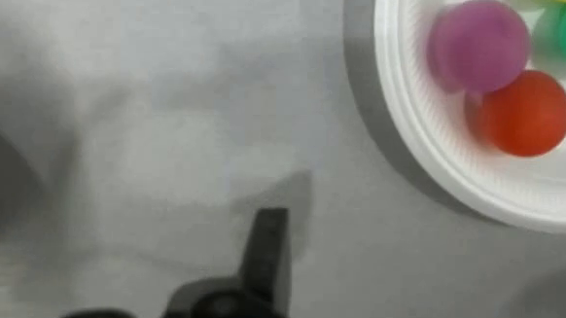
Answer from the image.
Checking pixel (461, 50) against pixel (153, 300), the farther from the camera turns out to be pixel (153, 300).
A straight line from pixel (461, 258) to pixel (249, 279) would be 26.5 centimetres long.
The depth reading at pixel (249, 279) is 12.7 centimetres.
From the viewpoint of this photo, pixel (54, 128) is 31.0 centimetres away.
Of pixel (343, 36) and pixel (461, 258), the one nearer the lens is pixel (343, 36).
